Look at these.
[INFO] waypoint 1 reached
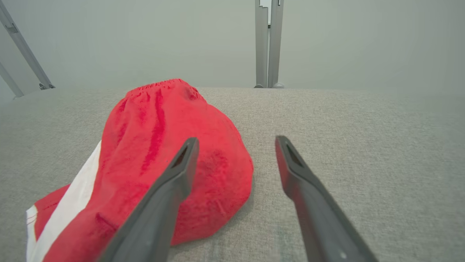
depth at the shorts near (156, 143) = 15.0 cm.
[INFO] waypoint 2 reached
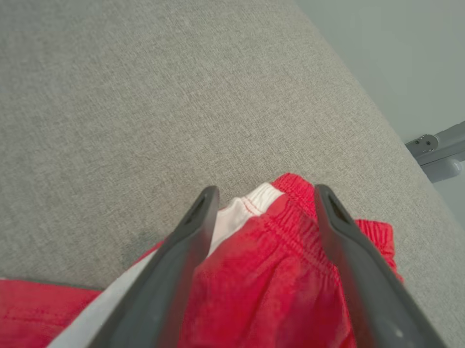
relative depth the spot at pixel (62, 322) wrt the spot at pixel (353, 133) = -9.6 cm.
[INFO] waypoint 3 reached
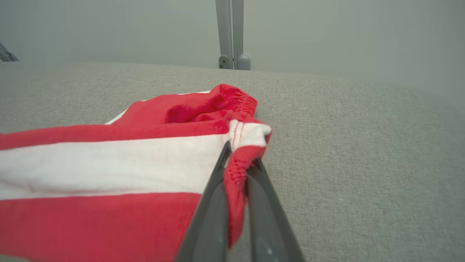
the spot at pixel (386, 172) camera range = 18.0 cm.
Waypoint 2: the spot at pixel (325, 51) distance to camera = 24.5 cm.
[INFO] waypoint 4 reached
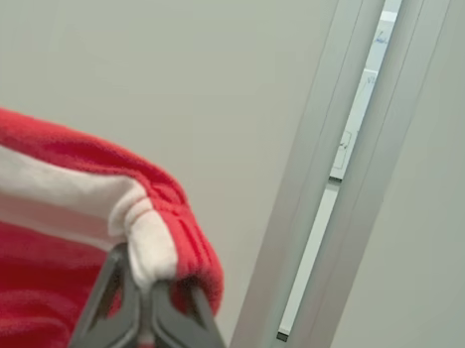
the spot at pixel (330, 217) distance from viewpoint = 42.1 cm.
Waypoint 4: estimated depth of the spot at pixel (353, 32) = 42.0 cm.
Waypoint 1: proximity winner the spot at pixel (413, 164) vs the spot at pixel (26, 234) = The spot at pixel (26, 234).
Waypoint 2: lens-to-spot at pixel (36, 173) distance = 14.3 cm.
